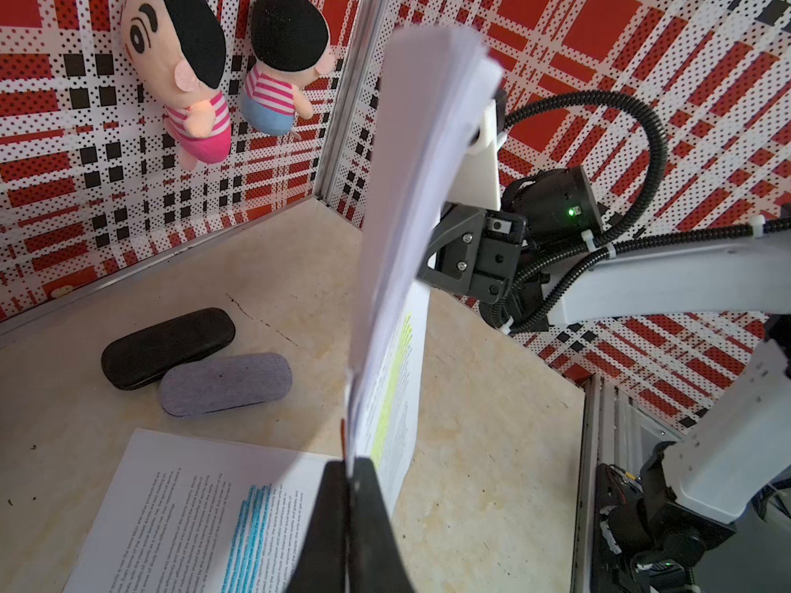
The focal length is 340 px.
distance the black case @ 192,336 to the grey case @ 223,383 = 0.08 m
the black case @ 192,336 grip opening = 0.06 m
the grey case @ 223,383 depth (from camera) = 0.43 m
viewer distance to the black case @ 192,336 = 0.46 m
